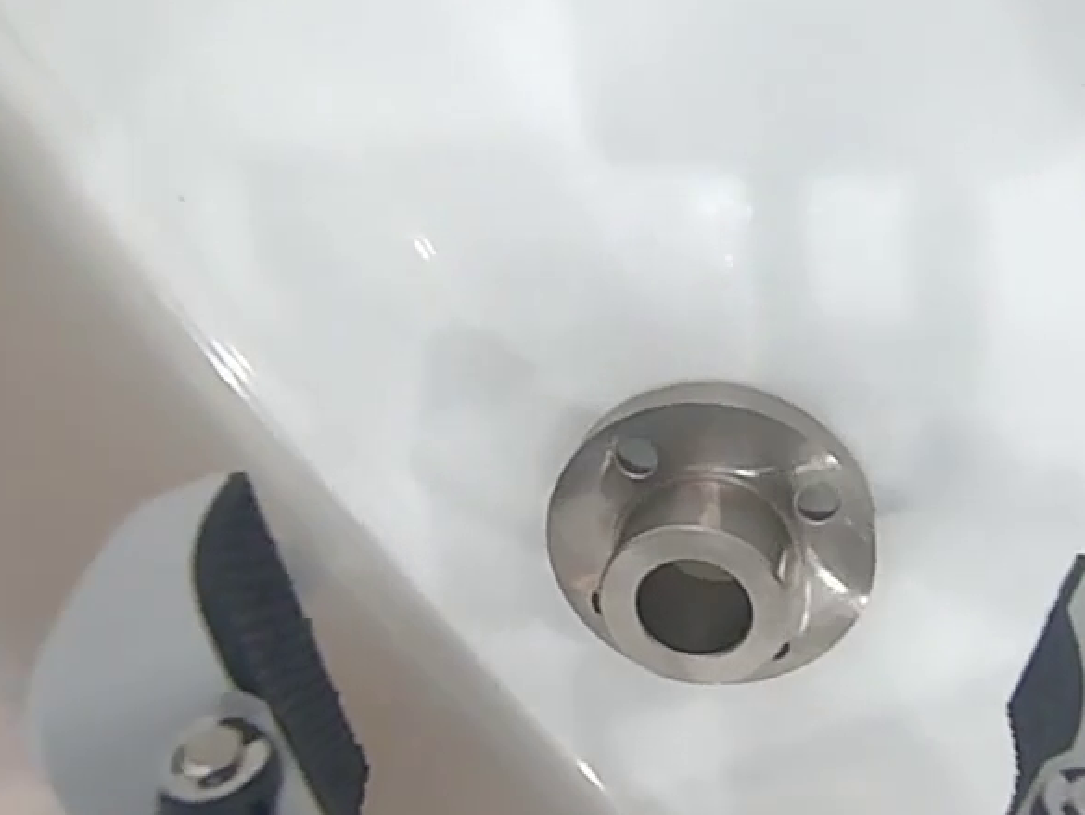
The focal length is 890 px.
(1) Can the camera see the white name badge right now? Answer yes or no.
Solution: no
(2) How far into the scene is the flange, counting from the camera (millimeters)? Digits only. (Use N/A if it's out of view.)
Solution: 130
